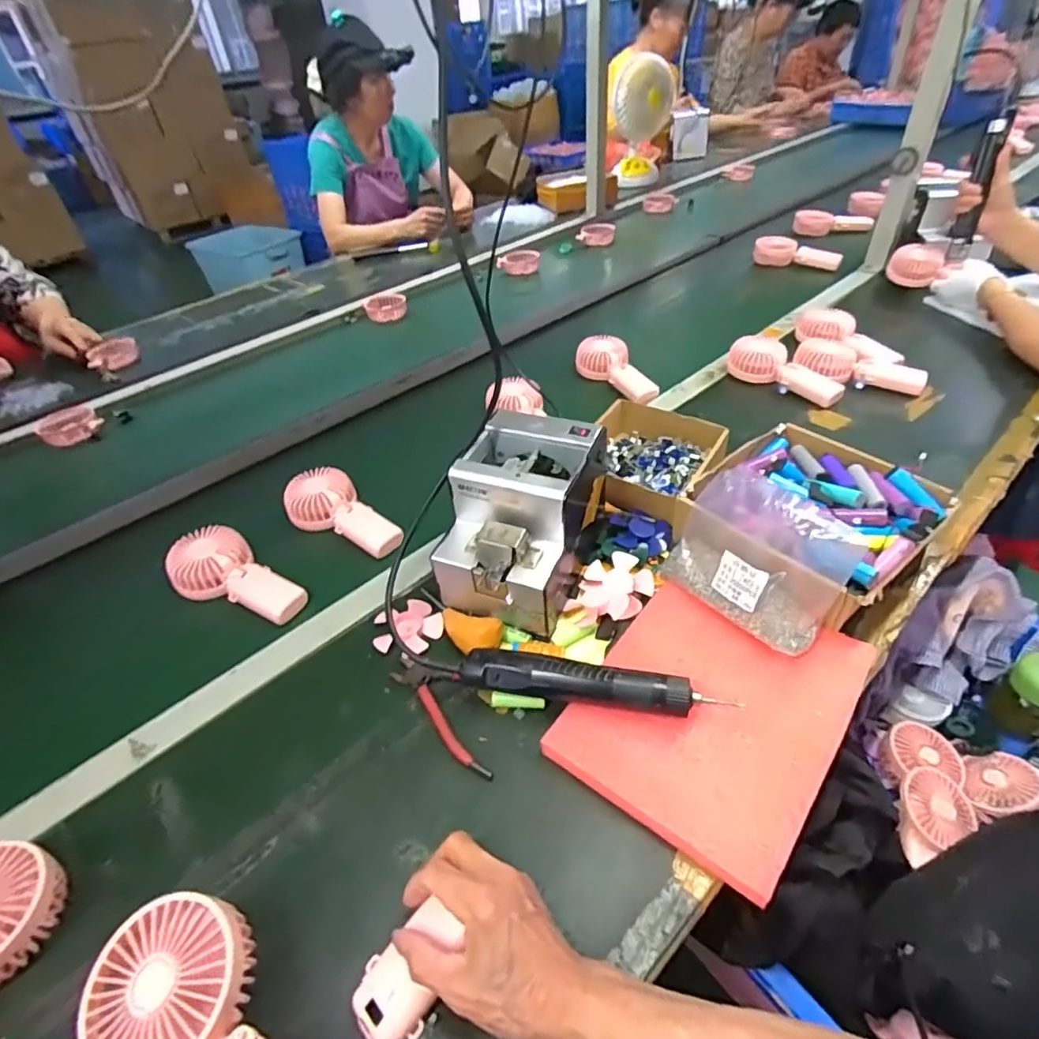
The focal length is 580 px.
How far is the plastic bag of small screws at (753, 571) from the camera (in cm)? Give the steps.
Edge pixels: (696, 498), (844, 596)
True span ≈ 16.9 cm
Span in pixels = √((844 - 696)² + (596 - 498)²) = 178 px
Distance = focal length · true span / span in pixels = 580 · 16.9 / 178 = 55.1 cm
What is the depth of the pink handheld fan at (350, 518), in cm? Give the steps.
Edge pixels: (284, 489), (403, 535)
True span ≈ 16.3 cm
Span in pixels = √((403 - 284)² + (535 - 489)²) = 128 px
Distance = focal length · true span / span in pixels = 580 · 16.3 / 128 = 73.9 cm
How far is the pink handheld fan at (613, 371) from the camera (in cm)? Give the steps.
Edge pixels: (576, 348), (659, 390)
True span ≈ 15.3 cm
Span in pixels = √((659 - 576)² + (390 - 348)²) = 93 px
Distance = focal length · true span / span in pixels = 580 · 15.3 / 93 = 95.4 cm
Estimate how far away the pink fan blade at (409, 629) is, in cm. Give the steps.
Edge pixels: (374, 623), (443, 623)
True span ≈ 7.3 cm
Span in pixels = 443 - 374 = 69 px
Distance = focal length · true span / span in pixels = 580 · 7.3 / 69 = 61.4 cm
